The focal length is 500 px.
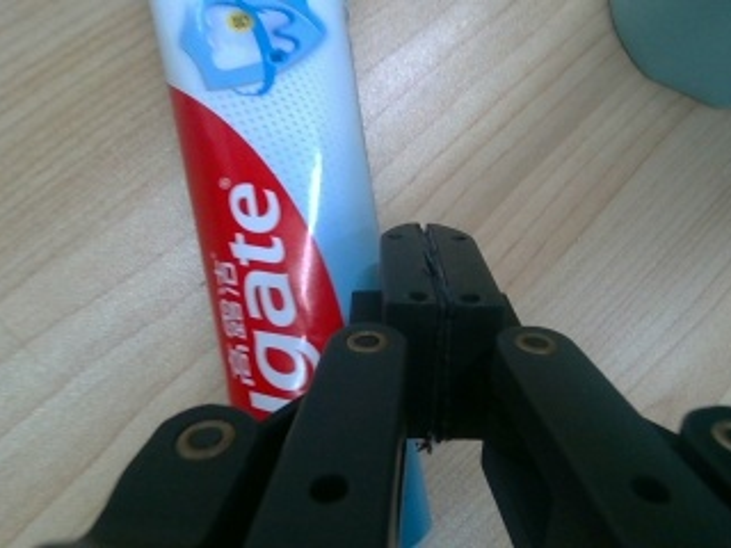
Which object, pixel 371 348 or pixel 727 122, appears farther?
pixel 727 122

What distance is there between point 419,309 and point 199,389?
0.070m

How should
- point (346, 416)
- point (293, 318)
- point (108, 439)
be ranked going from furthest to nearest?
1. point (108, 439)
2. point (293, 318)
3. point (346, 416)

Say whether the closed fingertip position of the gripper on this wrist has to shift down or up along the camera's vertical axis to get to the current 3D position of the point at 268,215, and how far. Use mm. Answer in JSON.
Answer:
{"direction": "up", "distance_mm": 20}

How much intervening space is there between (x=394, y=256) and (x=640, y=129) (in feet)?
0.343

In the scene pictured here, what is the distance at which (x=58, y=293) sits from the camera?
0.123m

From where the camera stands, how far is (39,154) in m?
0.126

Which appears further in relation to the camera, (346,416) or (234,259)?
(234,259)

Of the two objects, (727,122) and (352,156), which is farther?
(727,122)

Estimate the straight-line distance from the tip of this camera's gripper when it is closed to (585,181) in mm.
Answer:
71

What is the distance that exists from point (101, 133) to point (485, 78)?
10.6 cm

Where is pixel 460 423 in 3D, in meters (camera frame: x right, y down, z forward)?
(0.017, 0.027, 0.087)

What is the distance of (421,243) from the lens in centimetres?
10.6

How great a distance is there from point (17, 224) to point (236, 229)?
5.9cm

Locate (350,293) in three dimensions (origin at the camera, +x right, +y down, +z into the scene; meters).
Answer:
(-0.003, 0.004, 0.097)

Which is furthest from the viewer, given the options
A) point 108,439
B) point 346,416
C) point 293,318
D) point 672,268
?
point 672,268

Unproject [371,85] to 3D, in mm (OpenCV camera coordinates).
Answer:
(2, -53, 140)

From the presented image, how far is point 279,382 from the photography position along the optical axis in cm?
9.3

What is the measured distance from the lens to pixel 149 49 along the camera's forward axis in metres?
0.132

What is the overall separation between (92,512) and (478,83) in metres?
0.151

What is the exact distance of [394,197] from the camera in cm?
13.7

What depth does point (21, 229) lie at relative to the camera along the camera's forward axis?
124mm

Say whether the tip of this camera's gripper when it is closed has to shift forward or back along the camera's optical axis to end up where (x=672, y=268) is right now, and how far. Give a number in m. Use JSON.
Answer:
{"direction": "forward", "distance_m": 0.035}

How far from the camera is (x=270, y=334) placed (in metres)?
0.102

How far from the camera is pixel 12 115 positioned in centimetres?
12.6

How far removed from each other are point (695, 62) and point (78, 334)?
18.2 centimetres

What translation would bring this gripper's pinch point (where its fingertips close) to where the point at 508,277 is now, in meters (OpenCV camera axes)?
(0.025, -0.007, 0.027)
